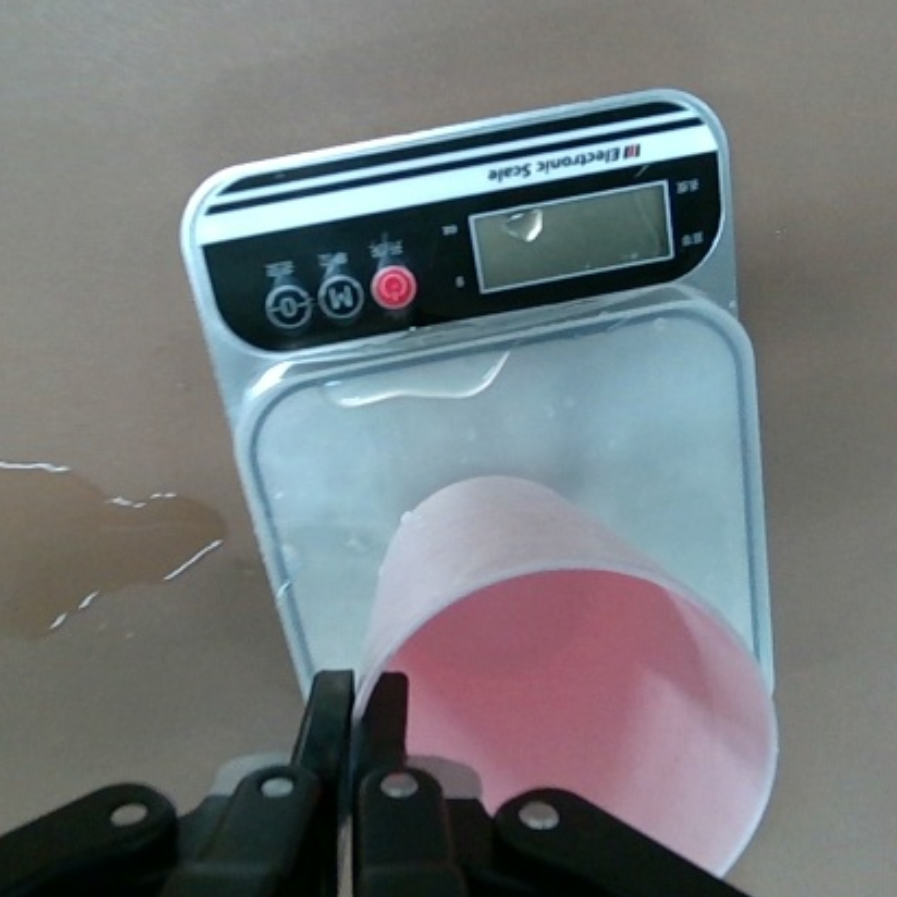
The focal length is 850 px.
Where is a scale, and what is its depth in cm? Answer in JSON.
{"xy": [440, 308], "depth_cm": 23.2}
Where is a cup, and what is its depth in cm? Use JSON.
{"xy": [567, 667], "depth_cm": 21.9}
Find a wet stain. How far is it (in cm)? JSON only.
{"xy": [29, 543], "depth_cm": 27.1}
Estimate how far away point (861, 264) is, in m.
0.26
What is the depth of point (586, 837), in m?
0.10
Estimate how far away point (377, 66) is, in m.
0.23
